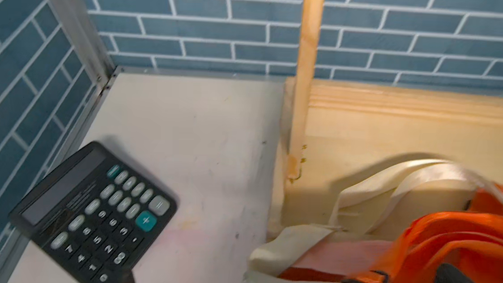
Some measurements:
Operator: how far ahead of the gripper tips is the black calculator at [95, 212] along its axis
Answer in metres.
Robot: approx. 0.195m
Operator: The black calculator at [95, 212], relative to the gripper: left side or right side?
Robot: left
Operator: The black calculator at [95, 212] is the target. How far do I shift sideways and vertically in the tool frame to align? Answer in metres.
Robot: left: 0.220m, then down: 0.181m
